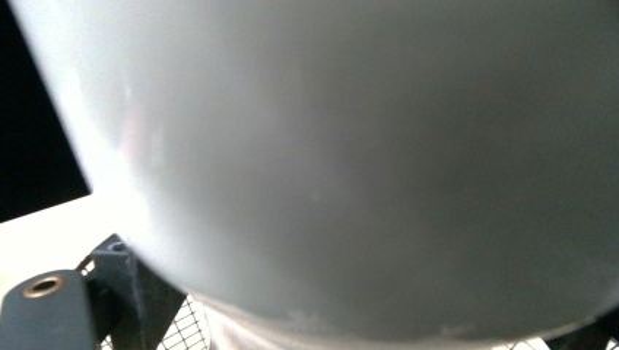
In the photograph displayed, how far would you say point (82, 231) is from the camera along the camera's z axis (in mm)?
383

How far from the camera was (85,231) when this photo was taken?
38.3 centimetres

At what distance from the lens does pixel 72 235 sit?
0.38m

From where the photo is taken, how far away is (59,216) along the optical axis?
40.0 centimetres

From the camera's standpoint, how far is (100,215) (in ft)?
1.33

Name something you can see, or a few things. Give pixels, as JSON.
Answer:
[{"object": "cup", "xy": [365, 162]}]

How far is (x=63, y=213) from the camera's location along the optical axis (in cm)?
40.5
